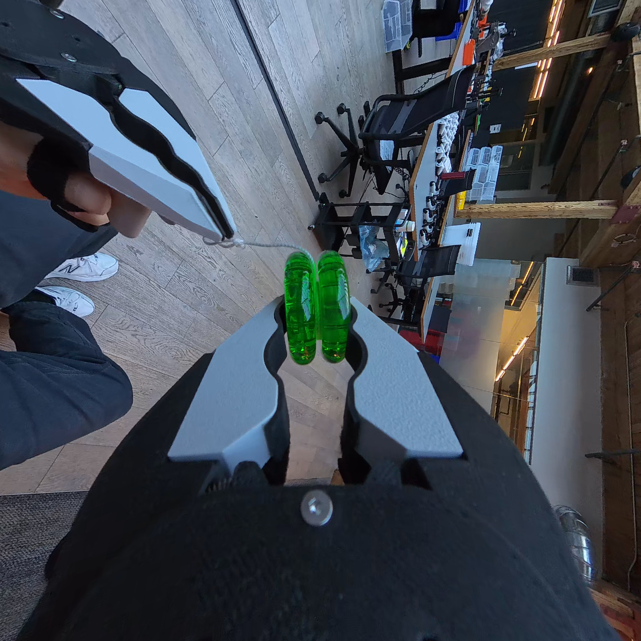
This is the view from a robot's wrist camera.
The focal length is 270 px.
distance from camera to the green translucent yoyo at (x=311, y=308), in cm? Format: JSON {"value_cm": 11}
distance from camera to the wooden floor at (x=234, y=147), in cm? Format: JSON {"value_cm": 139}
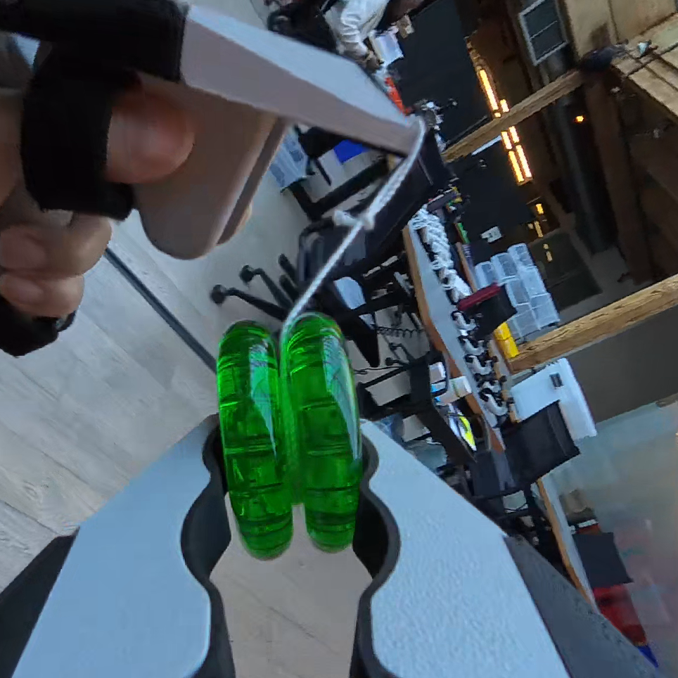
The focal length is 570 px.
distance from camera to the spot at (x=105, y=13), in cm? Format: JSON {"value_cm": 14}
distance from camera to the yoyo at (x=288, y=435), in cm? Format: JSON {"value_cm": 11}
